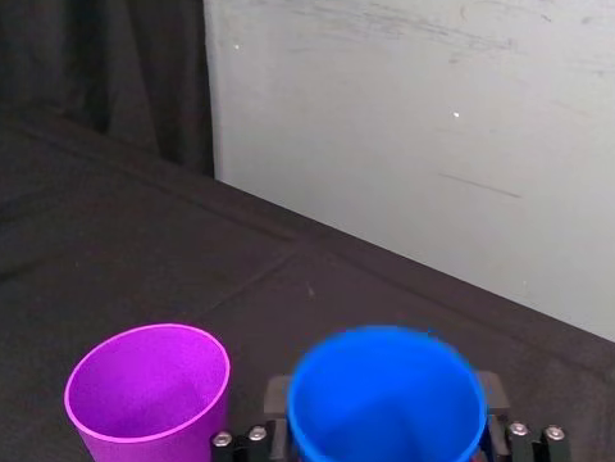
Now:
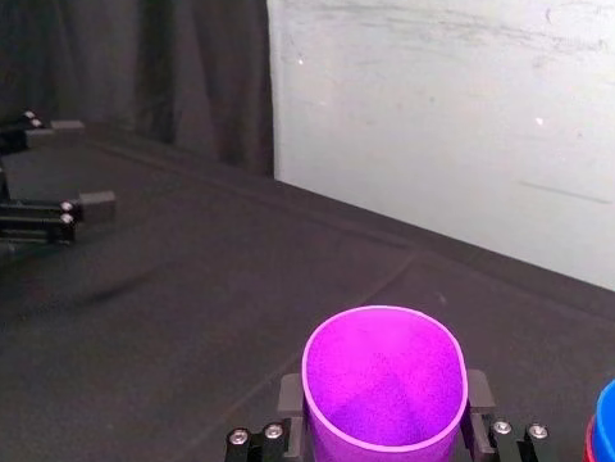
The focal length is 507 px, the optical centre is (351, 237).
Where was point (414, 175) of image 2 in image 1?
[344, 163]
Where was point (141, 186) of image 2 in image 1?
[52, 172]
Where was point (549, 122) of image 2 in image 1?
[464, 117]
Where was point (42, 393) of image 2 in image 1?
out of view
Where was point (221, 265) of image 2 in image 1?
[108, 254]
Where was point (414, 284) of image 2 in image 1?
[289, 276]
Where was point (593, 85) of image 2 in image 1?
[504, 82]
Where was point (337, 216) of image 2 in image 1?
[237, 207]
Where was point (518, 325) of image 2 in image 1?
[375, 318]
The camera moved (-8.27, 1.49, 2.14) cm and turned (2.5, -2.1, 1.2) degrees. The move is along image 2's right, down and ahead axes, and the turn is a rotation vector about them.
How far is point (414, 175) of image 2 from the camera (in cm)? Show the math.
In image 1: (344, 163)
Lens distortion: small
Corrected for the turn = (344, 163) rotated by (-2.5, 2.1, -1.2) degrees = (361, 185)
Disparity in x = 361 - 414 = -53 px
Pixels from centre = 361 - 351 = 10 px
Depth = (focal length · move right - pixels from centre · move ahead) / disparity = (507 · (-8.27) - 10 · 2.14) / (-53) = (-4192.89 - 21.4) / (-53) = -4214.29 / (-53) = 79.5 cm
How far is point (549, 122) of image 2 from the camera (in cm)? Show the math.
In image 1: (464, 117)
Lens distortion: small
Corrected for the turn = (464, 117) rotated by (-2.5, 2.1, -1.2) degrees = (480, 137)
Disparity in x = 480 - 549 = -69 px
Pixels from centre = 480 - 351 = 129 px
Depth = (focal length · move right - pixels from centre · move ahead) / disparity = (507 · (-8.27) - 129 · 2.14) / (-69) = (-4192.89 - 276.06) / (-69) = -4468.95 / (-69) = 64.8 cm
